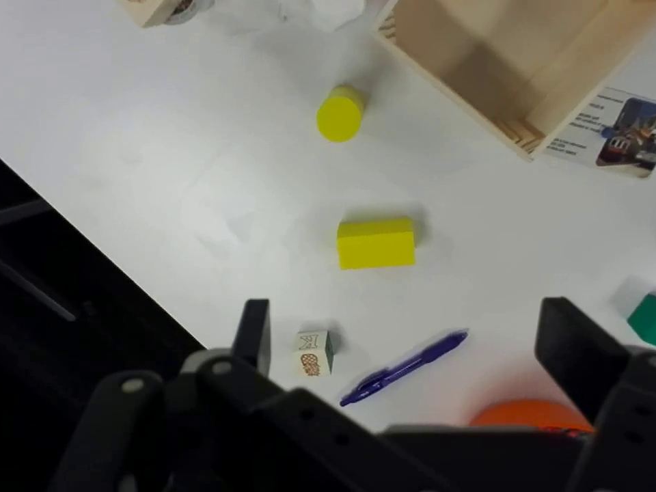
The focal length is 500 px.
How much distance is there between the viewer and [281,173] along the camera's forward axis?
0.401m

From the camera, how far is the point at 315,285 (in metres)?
0.441

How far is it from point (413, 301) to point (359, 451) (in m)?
0.364

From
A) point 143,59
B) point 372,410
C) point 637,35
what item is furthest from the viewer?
point 372,410

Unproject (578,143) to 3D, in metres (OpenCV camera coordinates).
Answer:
(0.181, -0.075, 0.371)

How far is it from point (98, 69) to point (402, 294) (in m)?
0.305

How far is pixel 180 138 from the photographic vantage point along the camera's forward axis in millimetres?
396

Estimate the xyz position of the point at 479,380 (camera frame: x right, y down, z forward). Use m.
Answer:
(0.139, 0.124, 0.466)

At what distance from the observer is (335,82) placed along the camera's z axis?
0.368 meters

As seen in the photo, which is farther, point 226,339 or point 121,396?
point 226,339

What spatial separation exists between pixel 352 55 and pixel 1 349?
1.537 m

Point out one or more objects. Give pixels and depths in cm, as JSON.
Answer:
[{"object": "letter cube", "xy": [313, 353], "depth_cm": 43.0}, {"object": "purple pen", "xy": [404, 367], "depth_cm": 46.3}, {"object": "yellow cylinder", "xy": [340, 117], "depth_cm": 31.9}]

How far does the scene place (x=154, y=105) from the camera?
0.387 metres

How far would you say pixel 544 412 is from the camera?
452 millimetres

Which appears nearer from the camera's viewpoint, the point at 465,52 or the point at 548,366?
the point at 548,366

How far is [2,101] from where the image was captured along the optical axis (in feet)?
1.308

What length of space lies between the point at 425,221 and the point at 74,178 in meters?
0.296

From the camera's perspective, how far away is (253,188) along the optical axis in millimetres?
409
